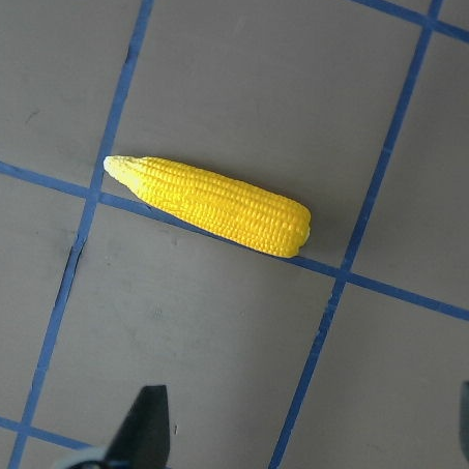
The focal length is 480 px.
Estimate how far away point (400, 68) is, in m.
0.430
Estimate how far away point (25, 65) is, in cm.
42.0
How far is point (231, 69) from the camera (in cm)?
42.6
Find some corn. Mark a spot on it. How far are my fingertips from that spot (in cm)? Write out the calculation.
Where the fingertips would meet: at (310, 394), depth ≈ 16.0 cm
Corn: at (241, 212), depth ≈ 39.6 cm
Ahead = object depth − fingertip depth = 39.6 − 16.0 = 23.6 cm
Right of the fingertips ≈ -3.9 cm
Down from the fingertips ≈ -6.4 cm
Straight-line distance = √(ahead² + right² + down²) = √(23.6² + (-3.9)² + (-6.4)²) = 24.8 cm
